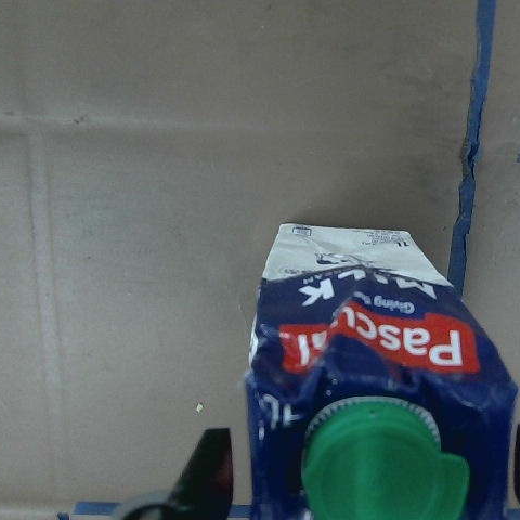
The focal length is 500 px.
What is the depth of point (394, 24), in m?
0.26
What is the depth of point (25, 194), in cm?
27.4
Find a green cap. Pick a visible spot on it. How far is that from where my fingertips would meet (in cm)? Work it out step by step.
Where the fingertips would meet: at (371, 442), depth ≈ 16.0 cm
Green cap: at (376, 463), depth ≈ 10.5 cm
Forward = object depth − fingertip depth = 10.5 − 16.0 = -5.5 cm
Right of the fingertips ≈ -0.3 cm
Down from the fingertips ≈ -1.6 cm
Distance = √(forward² + right² + down²) = √((-5.5)² + (-0.3)² + (-1.6)²) = 5.7 cm
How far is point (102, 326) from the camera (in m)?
0.29
